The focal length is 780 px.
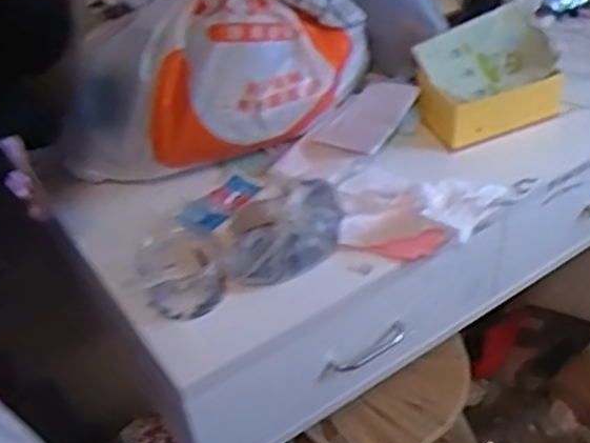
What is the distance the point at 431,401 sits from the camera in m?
1.310

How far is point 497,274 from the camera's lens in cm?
96.6

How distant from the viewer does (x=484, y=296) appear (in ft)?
3.214

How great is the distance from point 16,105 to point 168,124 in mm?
179

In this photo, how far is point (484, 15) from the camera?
3.287ft

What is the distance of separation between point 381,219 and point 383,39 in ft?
0.972

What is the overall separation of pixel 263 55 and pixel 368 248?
9.29 inches

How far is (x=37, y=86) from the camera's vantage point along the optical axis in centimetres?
68.0

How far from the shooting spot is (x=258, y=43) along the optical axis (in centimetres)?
84.3

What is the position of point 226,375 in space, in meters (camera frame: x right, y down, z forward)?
(-0.066, 0.151, 0.789)

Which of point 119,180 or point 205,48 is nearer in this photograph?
point 205,48

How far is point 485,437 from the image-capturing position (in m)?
1.482

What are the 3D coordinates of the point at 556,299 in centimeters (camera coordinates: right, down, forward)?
(49.2, 14.7, 142.9)

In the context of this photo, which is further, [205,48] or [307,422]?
[307,422]

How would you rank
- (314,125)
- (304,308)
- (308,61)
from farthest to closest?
(314,125) → (308,61) → (304,308)

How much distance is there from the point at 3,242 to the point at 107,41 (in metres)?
0.230

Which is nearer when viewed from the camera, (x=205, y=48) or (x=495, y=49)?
(x=205, y=48)

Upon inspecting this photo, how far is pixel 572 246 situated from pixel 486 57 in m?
0.291

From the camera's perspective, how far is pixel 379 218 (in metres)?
0.872

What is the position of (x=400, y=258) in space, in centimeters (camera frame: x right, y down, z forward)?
(11.5, 4.0, 84.7)

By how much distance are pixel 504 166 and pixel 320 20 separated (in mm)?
279

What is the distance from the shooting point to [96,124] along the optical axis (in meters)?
0.906

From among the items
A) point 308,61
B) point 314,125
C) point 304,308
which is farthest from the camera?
point 314,125
